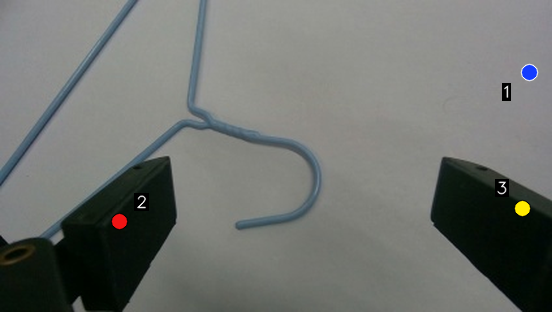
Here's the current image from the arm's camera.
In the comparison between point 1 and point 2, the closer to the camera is point 2.
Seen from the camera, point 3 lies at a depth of 65 millimetres.
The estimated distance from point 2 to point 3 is 93 millimetres.
